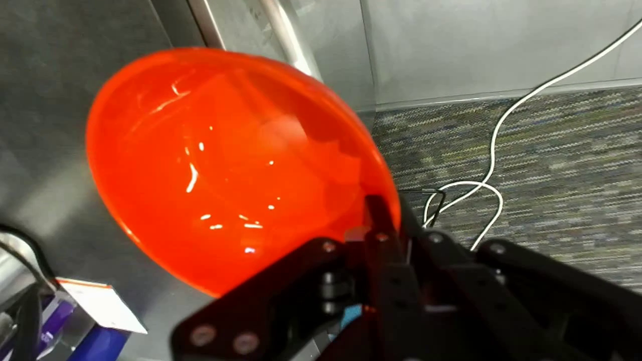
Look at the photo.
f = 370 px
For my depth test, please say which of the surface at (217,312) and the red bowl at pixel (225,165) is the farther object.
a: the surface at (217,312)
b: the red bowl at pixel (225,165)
b
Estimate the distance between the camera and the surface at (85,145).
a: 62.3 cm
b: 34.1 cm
b
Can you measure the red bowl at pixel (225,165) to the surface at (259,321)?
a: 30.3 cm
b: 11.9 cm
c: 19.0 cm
b
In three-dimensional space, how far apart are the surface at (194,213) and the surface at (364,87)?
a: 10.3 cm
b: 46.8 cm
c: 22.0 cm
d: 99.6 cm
d
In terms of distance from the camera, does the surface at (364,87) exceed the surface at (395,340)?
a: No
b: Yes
b
